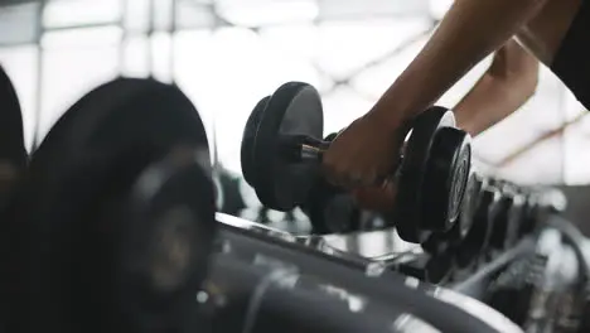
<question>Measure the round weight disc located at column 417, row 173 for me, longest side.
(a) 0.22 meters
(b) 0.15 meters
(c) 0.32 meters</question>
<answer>(b)</answer>
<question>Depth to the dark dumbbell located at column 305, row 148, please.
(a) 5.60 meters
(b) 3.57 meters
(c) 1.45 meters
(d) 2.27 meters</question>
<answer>(c)</answer>
